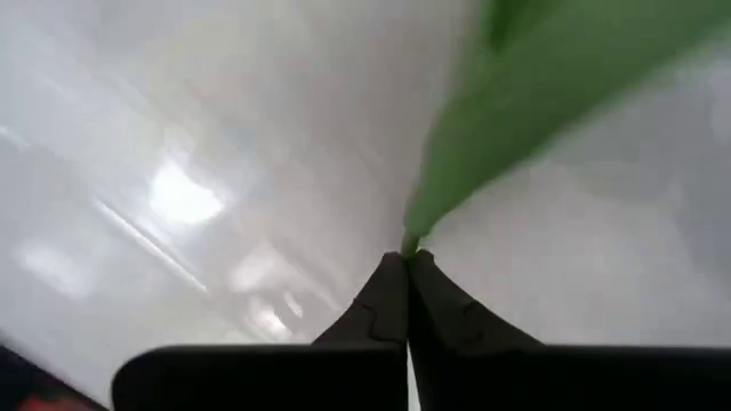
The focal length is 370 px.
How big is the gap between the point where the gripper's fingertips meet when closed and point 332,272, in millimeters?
30

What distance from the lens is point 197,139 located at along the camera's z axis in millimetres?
110

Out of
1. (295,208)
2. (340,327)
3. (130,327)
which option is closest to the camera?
(340,327)

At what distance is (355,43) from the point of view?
90mm

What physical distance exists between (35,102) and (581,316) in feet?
0.648

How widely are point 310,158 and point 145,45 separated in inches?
2.09

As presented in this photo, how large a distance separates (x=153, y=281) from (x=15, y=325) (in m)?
0.125

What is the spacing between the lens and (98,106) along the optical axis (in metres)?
0.112

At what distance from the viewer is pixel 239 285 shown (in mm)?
140

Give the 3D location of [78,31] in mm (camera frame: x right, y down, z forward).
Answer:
(-81, -49, 100)

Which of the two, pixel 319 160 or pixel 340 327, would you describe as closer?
pixel 340 327

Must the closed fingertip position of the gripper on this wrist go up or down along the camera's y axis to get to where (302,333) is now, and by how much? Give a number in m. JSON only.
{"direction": "down", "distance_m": 0.032}

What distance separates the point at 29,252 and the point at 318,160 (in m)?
0.151

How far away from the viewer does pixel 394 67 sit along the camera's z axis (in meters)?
0.092

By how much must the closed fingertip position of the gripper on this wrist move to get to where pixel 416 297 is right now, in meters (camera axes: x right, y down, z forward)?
(-0.001, 0.001, -0.029)

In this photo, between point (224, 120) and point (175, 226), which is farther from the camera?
point (175, 226)

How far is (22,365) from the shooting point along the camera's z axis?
21.2 cm

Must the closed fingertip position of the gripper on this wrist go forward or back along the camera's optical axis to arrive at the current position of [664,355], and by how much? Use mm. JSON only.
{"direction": "back", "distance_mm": 74}

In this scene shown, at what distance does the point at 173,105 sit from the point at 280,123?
31mm

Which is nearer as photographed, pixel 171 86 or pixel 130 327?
pixel 171 86

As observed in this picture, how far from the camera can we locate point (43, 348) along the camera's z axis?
8.34 inches

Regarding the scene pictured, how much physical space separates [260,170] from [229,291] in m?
0.059

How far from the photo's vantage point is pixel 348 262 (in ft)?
0.415

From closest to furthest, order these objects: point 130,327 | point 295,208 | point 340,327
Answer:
point 340,327
point 295,208
point 130,327

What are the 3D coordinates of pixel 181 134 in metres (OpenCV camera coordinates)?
(-0.057, -0.022, 0.110)

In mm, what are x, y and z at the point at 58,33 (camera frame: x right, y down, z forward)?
(-88, -49, 102)

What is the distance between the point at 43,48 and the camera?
10.6cm
